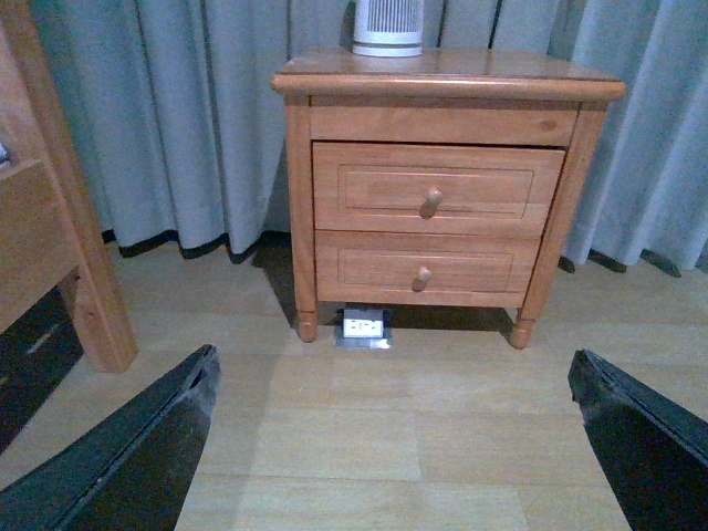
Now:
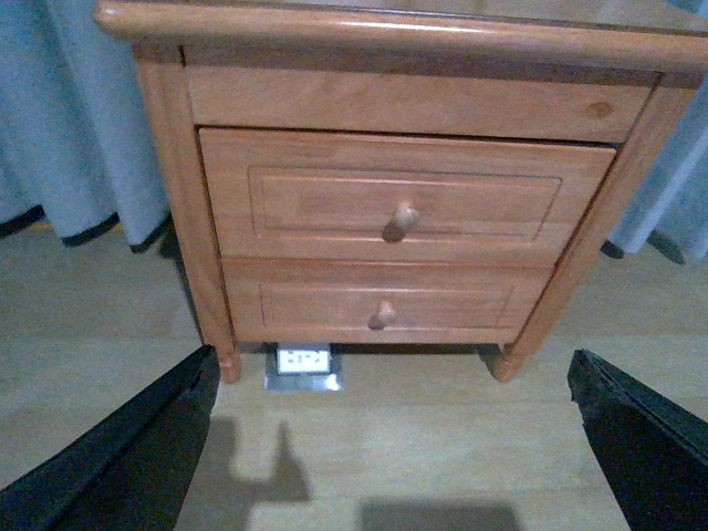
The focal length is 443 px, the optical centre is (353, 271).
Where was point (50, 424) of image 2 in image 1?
hidden
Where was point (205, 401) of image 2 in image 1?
on the gripper
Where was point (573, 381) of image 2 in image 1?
on the gripper
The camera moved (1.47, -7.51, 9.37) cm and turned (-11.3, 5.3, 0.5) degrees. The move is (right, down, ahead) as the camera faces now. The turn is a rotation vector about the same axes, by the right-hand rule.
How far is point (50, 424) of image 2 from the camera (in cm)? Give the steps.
Match in image 1: hidden, so can't triangulate
Estimated depth ≈ 59.2 cm
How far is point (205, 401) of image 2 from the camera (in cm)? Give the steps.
Match in image 1: it moves with the camera, so can't triangulate
Estimated depth ≈ 9.3 cm
